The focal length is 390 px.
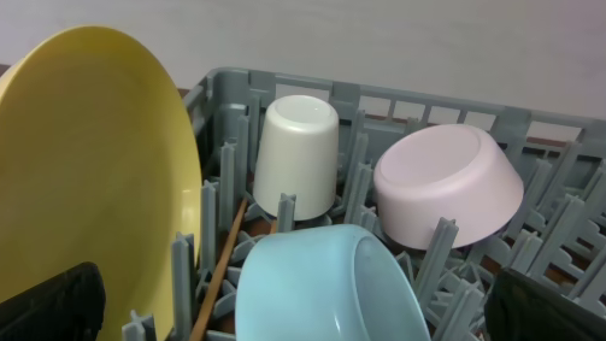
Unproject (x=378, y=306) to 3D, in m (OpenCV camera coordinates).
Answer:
(0.033, 0.060, 0.175)

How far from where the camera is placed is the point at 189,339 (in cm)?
24.6

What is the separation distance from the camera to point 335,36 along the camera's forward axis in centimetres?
55.3

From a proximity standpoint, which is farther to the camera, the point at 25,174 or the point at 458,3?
the point at 458,3

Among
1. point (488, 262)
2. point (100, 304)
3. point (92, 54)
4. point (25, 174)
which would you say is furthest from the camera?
point (488, 262)

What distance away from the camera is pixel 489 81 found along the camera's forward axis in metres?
0.568

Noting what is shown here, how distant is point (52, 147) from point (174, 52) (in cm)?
44.6

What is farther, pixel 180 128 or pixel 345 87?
pixel 345 87

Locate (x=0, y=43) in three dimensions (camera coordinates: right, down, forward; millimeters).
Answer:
(-491, -205, 608)

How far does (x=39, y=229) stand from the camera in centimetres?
17.6

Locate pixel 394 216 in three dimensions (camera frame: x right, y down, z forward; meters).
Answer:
(0.073, 0.036, 0.316)

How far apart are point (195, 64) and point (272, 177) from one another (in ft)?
1.177

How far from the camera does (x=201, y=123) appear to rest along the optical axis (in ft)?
1.277

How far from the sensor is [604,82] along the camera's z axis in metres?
0.556

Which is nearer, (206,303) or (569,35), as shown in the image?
(206,303)

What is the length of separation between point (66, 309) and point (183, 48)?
0.563 metres

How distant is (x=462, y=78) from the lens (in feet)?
1.868

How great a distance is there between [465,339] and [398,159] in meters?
0.141

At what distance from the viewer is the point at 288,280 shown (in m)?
0.169

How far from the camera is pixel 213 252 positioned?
28.6 cm

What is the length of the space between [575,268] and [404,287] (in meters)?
0.235

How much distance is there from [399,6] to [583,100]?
30.5 centimetres

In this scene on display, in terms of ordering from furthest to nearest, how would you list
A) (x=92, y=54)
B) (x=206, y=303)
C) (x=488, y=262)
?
(x=488, y=262), (x=206, y=303), (x=92, y=54)
